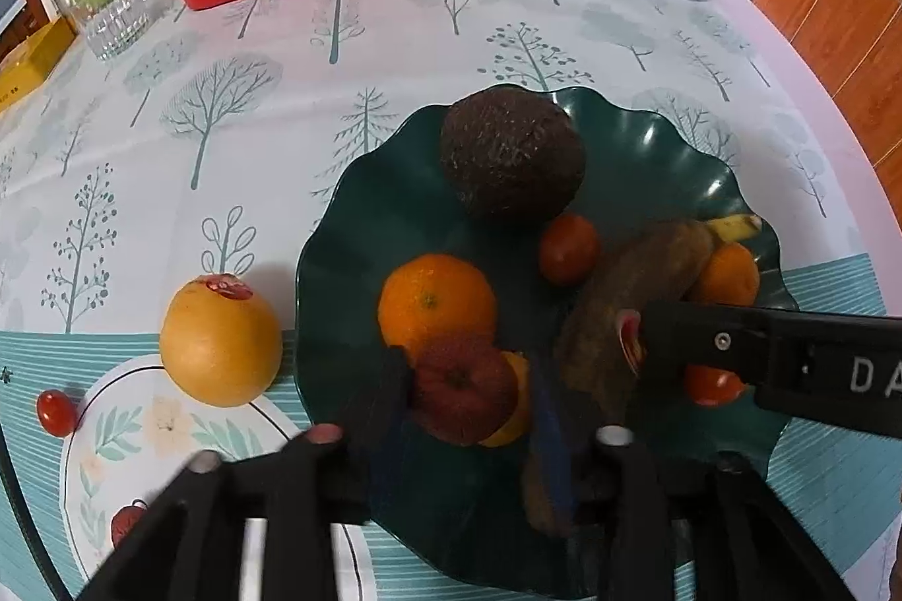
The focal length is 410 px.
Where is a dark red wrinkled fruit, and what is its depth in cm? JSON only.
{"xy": [463, 397], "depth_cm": 10.0}
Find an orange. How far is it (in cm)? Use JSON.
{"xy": [437, 296], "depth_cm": 14.2}
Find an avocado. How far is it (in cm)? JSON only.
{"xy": [511, 150], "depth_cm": 15.2}
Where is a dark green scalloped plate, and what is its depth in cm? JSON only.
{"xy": [452, 501], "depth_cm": 13.3}
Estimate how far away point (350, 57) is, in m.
0.250
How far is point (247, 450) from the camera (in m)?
0.149
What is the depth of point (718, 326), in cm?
9.4
